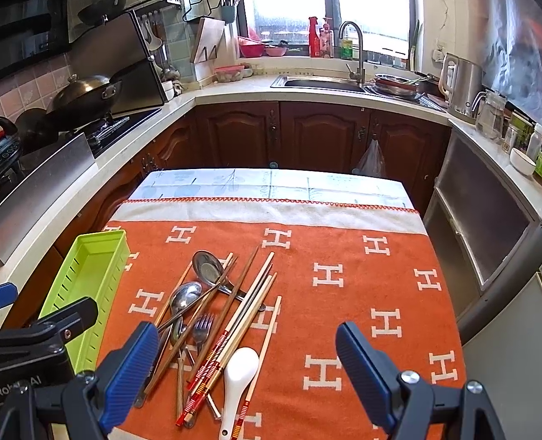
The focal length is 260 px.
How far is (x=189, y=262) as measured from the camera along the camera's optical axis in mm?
394

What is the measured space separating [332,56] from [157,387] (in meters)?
1.633

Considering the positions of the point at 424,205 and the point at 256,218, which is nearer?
the point at 256,218

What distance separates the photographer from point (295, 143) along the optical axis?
104.5 cm

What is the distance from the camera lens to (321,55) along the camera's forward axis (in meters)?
1.247

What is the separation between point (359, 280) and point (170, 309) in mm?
281

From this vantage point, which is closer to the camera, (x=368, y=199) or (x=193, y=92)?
(x=368, y=199)

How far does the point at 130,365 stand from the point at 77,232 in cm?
52.6

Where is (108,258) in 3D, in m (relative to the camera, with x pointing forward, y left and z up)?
(0.395, 0.297, -0.063)

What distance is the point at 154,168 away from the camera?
74.8 centimetres

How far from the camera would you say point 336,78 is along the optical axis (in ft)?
4.196

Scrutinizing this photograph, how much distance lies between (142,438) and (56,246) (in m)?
0.406

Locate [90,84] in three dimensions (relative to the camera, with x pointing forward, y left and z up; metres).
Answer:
(0.558, 0.531, 0.447)

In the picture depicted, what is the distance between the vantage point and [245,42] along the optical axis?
122.5 cm

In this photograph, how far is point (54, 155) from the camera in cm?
38.9

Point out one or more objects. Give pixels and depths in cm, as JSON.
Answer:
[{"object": "white spoon", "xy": [238, 380], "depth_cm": 23.7}, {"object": "chopsticks", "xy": [242, 317], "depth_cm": 30.8}]

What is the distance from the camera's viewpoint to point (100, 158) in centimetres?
54.3

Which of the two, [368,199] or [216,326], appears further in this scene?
[368,199]
